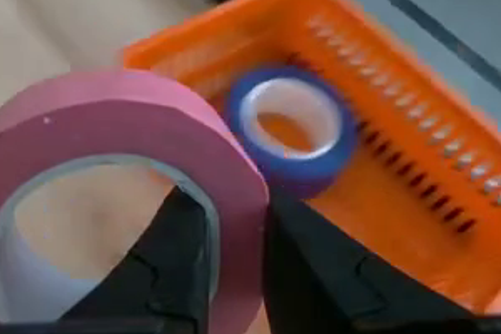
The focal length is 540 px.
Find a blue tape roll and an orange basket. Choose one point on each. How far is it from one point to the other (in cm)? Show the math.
Blue tape roll: at (286, 92), depth ≈ 26.1 cm
Orange basket: at (441, 197), depth ≈ 24.4 cm
Difference across the image ≈ 8.3 cm
Depth difference = 26.1 - 24.4 = 1.7 cm
Distance = √(difference across the image² + depth difference²) = √(8.3² + 1.7²) = 8.5 cm
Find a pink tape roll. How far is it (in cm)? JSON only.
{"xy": [104, 117], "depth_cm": 8.6}
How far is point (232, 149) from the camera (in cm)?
9.1
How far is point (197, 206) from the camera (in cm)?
9.4
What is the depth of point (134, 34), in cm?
29.4
